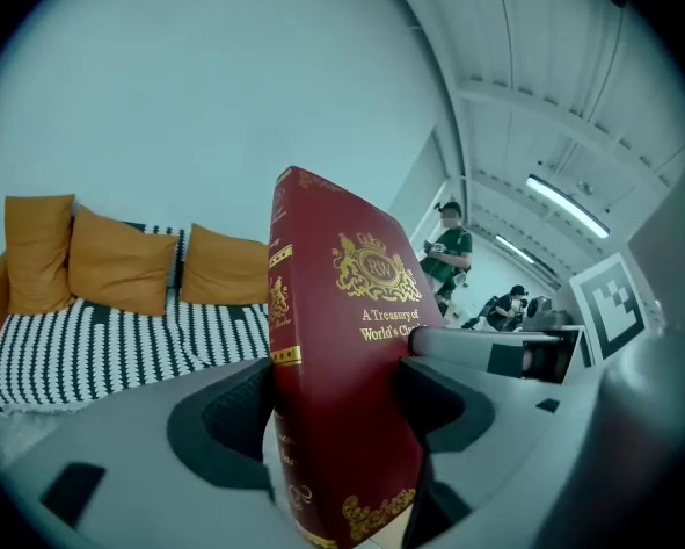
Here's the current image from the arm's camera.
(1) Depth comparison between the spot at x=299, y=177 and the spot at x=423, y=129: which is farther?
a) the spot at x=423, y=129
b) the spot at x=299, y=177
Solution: a) the spot at x=423, y=129
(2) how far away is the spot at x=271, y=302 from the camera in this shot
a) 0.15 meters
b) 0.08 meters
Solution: b) 0.08 meters
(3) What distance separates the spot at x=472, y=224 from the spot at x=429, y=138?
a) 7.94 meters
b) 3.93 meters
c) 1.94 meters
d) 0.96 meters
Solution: b) 3.93 meters
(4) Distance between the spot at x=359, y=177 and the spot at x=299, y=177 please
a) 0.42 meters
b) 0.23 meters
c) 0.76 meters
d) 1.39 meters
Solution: d) 1.39 meters
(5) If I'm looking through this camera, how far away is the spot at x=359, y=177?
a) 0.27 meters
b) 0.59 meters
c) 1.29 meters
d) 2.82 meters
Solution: c) 1.29 meters
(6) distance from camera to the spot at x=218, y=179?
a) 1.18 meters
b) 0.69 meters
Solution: b) 0.69 meters
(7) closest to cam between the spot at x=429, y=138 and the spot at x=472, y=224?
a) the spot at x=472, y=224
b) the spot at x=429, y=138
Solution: b) the spot at x=429, y=138
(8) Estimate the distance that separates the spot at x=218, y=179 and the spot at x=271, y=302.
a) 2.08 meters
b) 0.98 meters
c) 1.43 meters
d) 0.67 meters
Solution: b) 0.98 meters
